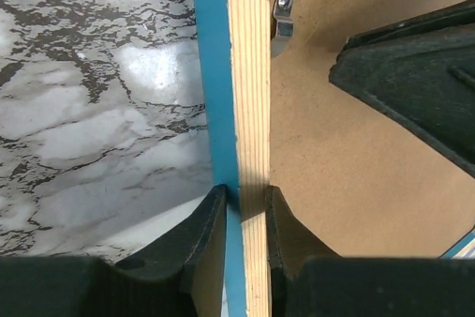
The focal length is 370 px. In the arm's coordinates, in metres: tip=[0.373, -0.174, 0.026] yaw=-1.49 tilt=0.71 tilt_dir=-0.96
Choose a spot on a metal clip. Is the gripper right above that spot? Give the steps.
Metal clip: at (283, 5)
Going straight down, the gripper lands at: (246, 194)
Gap right in the image ≈ 0.018 m
Gap up in the image ≈ 0.071 m
Image right, in the arm's axes = (cos(yaw), sin(yaw)) = (cos(-1.49), sin(-1.49)) = (0.081, -0.997)
Image up, in the arm's axes = (-sin(yaw), cos(yaw)) = (0.997, 0.081)
Move = gap right · image right + gap up · image up = 0.018 · (0.081, -0.997) + 0.071 · (0.997, 0.081) = (0.072, -0.012) m
Goal = tip + move = (0.373, -0.174) + (0.072, -0.012) = (0.445, -0.186) m
Distance to move = √(0.072² + (-0.012)²) = 0.073 m
Lined up (within 0.02 m)? 0.073 ≥ 0.02, so no
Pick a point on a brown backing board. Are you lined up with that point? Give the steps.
Brown backing board: at (377, 194)
Going straight down, the gripper lands at: (246, 194)
Gap right in the image ≈ 0.103 m
Gap up in the image ≈ -0.052 m
Image right, in the arm's axes = (cos(yaw), sin(yaw)) = (cos(-1.49), sin(-1.49)) = (0.081, -0.997)
Image up, in the arm's axes = (-sin(yaw), cos(yaw)) = (0.997, 0.081)
Move = gap right · image right + gap up · image up = 0.103 · (0.081, -0.997) + (-0.052) · (0.997, 0.081) = (-0.044, -0.107) m
Goal = tip + move = (0.373, -0.174) + (-0.044, -0.107) = (0.329, -0.281) m
Distance to move = √((-0.044)² + (-0.107)²) = 0.116 m
Lined up (within 0.02 m)? 0.116 ≥ 0.02, so no
